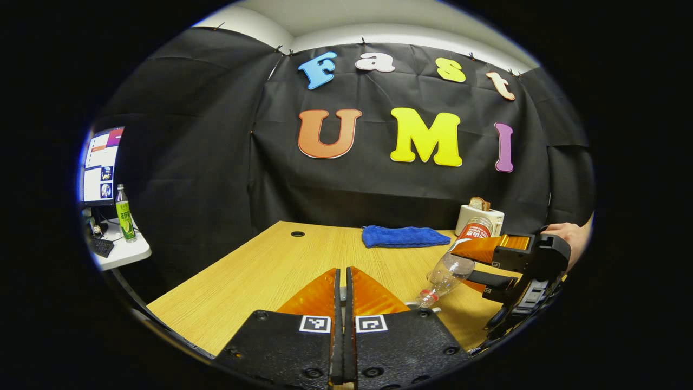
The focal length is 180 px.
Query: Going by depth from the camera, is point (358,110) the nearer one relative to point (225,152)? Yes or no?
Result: no
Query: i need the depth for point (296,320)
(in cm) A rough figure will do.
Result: roughly 6 centimeters
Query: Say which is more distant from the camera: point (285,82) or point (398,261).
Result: point (285,82)
